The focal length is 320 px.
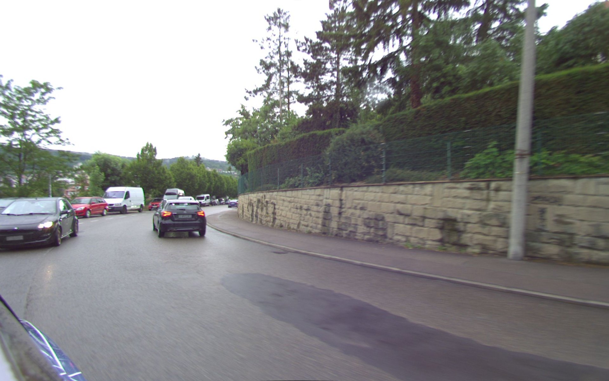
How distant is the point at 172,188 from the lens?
48.6 m

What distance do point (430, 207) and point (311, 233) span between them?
16.8 feet

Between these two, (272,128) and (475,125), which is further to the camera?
(272,128)

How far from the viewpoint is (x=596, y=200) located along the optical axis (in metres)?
6.43

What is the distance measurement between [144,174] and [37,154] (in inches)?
522

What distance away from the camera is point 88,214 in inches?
898

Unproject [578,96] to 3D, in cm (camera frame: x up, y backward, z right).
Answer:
(201, -701, 617)

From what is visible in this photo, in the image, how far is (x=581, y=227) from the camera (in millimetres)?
6551

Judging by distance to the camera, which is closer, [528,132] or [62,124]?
[528,132]

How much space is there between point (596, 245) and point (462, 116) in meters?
4.16

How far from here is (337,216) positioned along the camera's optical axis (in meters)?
11.4

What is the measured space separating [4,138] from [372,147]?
3138cm

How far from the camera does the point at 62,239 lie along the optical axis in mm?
10158

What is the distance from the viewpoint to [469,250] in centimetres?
801

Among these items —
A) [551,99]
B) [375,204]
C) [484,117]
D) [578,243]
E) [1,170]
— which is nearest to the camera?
[578,243]

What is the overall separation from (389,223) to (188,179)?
49.8 meters

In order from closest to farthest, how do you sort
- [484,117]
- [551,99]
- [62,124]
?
[551,99], [484,117], [62,124]

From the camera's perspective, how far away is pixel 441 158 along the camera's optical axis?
9.06 metres

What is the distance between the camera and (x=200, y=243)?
11266 millimetres

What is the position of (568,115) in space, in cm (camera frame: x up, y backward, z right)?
(165, -722, 612)

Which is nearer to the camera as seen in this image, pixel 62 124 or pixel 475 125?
pixel 475 125

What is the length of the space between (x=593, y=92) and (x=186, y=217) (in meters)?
11.7

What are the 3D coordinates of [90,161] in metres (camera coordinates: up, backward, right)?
(3.42, -39.68, -26.28)
